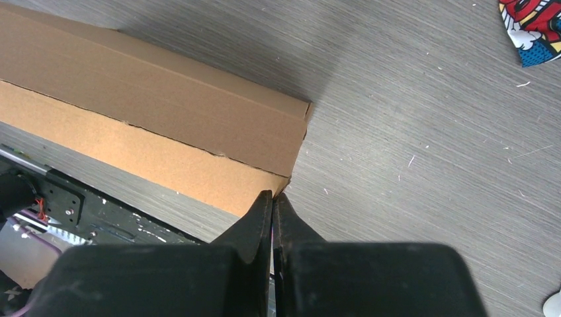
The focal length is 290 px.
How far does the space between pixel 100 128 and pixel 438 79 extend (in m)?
0.333

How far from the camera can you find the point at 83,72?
0.602 ft

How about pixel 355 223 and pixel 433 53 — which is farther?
pixel 355 223

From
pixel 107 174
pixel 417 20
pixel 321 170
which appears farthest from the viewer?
pixel 107 174

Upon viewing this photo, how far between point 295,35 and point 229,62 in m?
0.085

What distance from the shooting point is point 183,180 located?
7.53 inches

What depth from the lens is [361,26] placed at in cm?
30.9

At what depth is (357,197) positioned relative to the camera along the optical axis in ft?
1.276

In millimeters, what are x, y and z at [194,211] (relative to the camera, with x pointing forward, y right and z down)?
(441, -127, 75)

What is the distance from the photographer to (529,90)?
1.009 feet

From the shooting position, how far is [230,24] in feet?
1.077

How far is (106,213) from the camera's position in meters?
0.469

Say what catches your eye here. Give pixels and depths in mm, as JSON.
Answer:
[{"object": "box", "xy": [152, 113], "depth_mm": 181}]

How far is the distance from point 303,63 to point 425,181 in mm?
215

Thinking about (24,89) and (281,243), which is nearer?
(281,243)

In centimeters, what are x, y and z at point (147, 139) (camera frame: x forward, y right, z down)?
(18.5, -8.4, -1.5)

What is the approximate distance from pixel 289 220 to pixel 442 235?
0.377 m

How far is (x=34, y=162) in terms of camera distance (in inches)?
17.98
